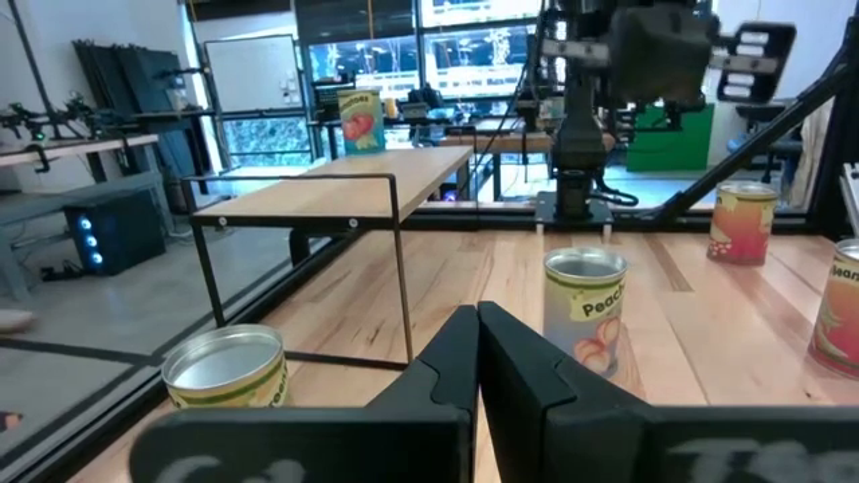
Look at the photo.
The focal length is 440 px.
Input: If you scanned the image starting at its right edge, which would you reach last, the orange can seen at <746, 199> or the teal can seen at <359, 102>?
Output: the teal can
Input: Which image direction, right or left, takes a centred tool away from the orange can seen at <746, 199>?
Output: left
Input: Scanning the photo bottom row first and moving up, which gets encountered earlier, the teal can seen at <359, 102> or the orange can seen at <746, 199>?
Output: the orange can
